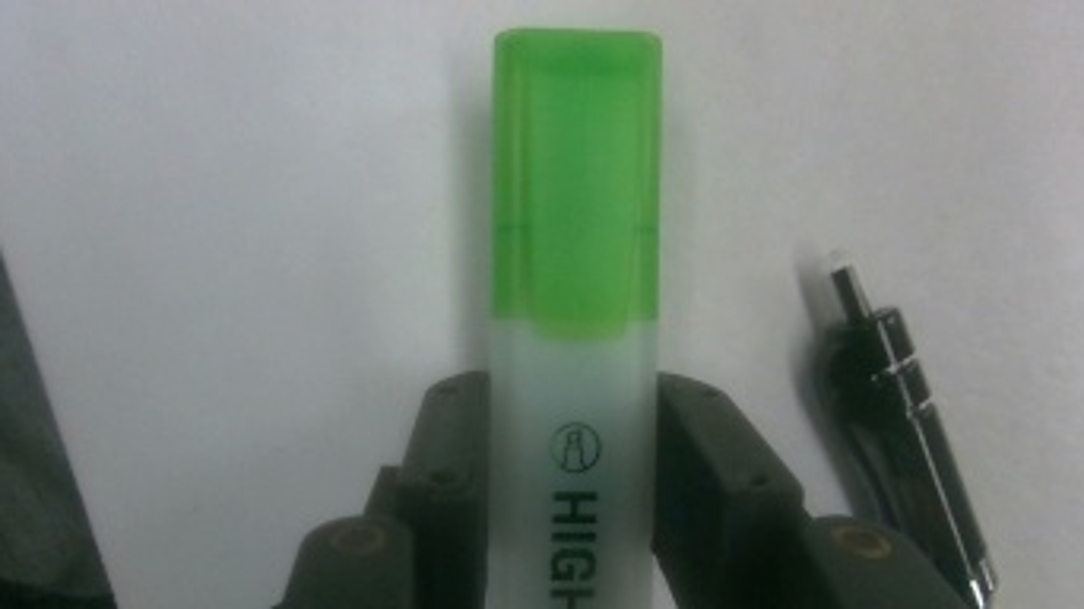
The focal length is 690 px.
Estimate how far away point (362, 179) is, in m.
0.111
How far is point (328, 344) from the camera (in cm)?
11.3
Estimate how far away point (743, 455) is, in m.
0.077
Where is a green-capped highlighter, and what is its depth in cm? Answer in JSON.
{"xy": [578, 77], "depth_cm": 8.1}
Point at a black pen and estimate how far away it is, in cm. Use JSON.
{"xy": [873, 379], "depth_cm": 11.1}
